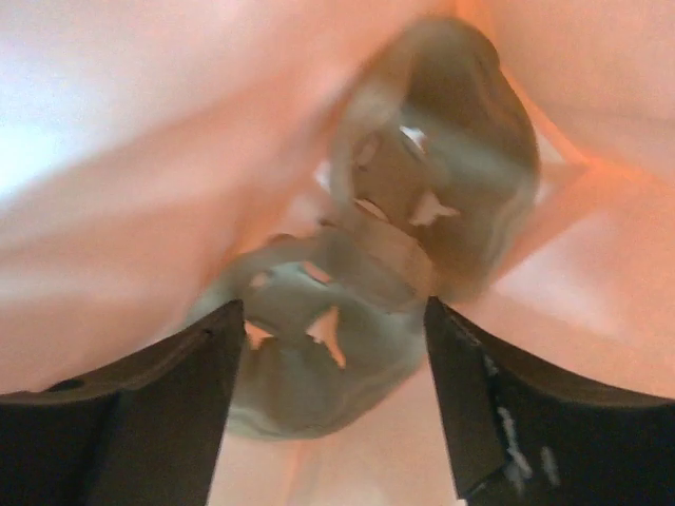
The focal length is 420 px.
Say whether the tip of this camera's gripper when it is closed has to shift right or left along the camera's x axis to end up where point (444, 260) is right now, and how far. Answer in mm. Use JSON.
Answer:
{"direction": "right", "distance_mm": 46}

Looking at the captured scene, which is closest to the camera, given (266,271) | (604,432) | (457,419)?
(604,432)

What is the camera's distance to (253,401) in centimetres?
15.5

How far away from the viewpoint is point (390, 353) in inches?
6.29

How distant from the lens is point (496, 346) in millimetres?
100

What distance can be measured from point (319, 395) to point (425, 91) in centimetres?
12.5

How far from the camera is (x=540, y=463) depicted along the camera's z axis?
0.217 feet

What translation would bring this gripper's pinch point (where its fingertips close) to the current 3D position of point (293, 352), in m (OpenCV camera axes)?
(-0.016, 0.017, 0.011)

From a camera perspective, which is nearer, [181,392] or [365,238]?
[181,392]

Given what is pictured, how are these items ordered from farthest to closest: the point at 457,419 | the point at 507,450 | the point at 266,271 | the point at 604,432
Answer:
the point at 266,271
the point at 457,419
the point at 507,450
the point at 604,432

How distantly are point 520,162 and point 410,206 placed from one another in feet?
0.152

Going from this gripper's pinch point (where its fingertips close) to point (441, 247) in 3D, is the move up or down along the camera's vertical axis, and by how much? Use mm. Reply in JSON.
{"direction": "up", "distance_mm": 23}

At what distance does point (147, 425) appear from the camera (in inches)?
2.97

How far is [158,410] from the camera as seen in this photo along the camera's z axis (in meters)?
0.080

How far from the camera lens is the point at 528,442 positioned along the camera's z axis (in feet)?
0.229

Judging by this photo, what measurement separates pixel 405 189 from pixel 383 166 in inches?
0.51

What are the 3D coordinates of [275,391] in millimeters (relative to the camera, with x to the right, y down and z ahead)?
(-24, 51, 157)

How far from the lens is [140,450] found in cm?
7.3

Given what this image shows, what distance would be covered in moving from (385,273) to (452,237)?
3.9 cm

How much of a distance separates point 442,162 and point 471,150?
1.2 cm

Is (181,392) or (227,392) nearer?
(181,392)

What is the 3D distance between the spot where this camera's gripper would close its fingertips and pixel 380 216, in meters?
0.042

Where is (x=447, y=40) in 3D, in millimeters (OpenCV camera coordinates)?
(42, -83, 157)

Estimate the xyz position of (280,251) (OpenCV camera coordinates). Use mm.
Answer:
(-21, -2, 151)

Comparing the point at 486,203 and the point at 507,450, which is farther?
the point at 486,203

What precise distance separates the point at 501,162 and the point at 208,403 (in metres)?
0.136

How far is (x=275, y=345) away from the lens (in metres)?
0.159
